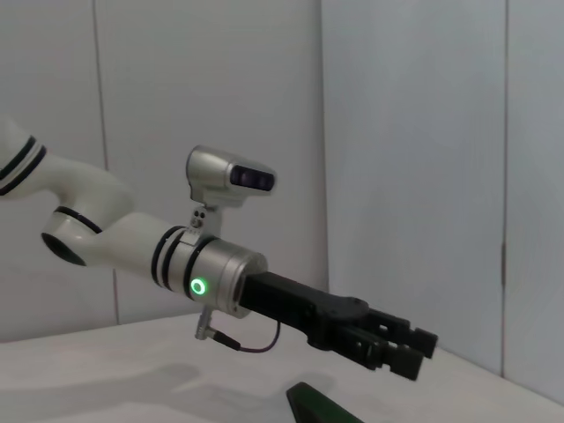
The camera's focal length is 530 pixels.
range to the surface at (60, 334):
0.771 m.
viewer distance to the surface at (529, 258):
0.584 m.
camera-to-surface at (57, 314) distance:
0.769 m.
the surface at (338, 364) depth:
0.644 m.
